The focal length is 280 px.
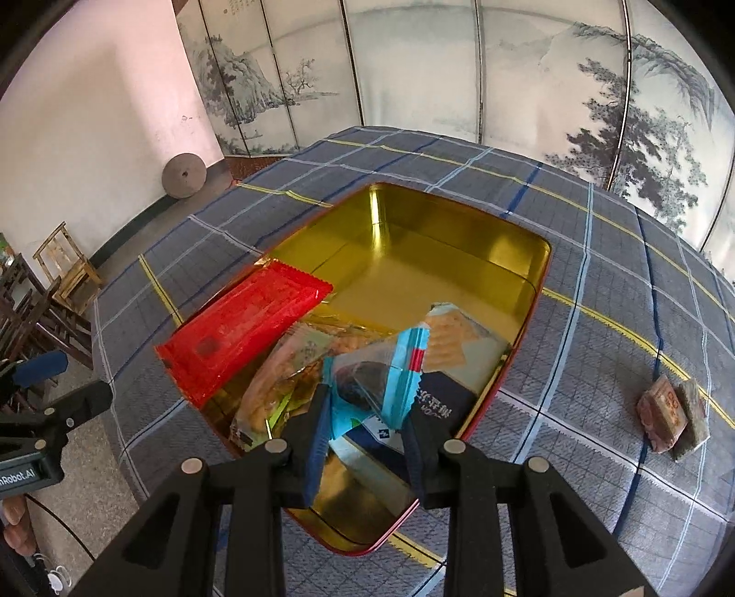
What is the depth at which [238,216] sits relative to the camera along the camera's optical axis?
355 mm

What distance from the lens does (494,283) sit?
219 millimetres

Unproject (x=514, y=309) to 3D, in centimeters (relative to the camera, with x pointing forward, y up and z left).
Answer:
(20.2, 0.6, -12.1)

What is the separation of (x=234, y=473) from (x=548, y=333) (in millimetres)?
216

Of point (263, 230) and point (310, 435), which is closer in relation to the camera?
point (310, 435)

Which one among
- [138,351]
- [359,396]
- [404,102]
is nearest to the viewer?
[359,396]

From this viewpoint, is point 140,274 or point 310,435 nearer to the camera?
point 310,435

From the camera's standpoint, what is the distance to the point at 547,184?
333 millimetres

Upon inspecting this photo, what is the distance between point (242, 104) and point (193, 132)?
1342mm

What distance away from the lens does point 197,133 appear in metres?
2.04

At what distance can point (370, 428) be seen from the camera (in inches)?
4.75

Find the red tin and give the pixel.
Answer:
(519, 331)

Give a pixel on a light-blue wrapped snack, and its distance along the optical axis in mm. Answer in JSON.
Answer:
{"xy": [381, 381], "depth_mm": 104}

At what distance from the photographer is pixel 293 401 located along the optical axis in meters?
0.13

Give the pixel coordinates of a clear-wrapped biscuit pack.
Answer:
(276,381)

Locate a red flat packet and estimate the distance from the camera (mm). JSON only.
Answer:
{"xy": [244, 331], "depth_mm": 149}

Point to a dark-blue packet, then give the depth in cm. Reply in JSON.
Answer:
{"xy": [441, 404], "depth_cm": 13.1}

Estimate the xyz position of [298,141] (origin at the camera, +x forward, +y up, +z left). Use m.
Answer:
(1.300, 0.965, 0.350)

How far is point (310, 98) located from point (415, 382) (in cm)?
143.3

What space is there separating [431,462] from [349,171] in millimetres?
423

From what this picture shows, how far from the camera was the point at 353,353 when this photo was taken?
116 millimetres

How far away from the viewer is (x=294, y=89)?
1025 millimetres
